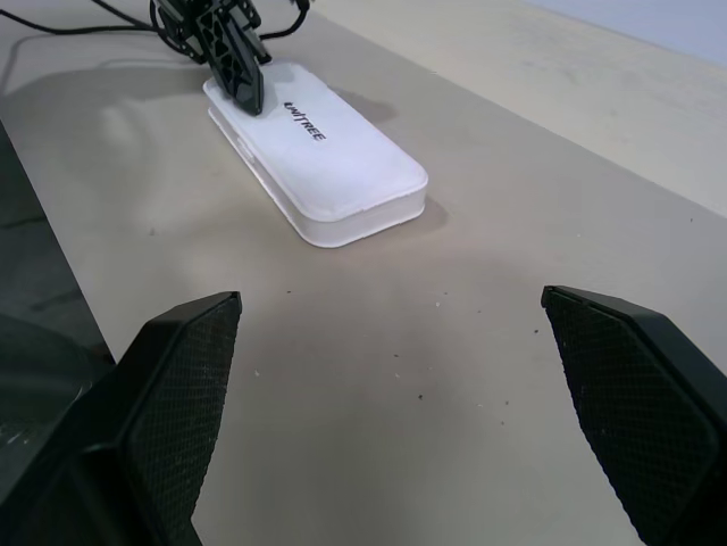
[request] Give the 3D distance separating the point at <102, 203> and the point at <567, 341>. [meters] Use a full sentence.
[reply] The Euclidean distance from the point at <102, 203> to the point at <567, 341> measures 0.279m.
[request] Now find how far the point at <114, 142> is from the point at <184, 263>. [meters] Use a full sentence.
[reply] The direct distance between the point at <184, 263> and the point at <114, 142> works out to 0.146m.
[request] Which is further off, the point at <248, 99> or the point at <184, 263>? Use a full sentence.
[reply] Given the point at <248, 99> and the point at <184, 263>, the farther one from the lens is the point at <248, 99>.
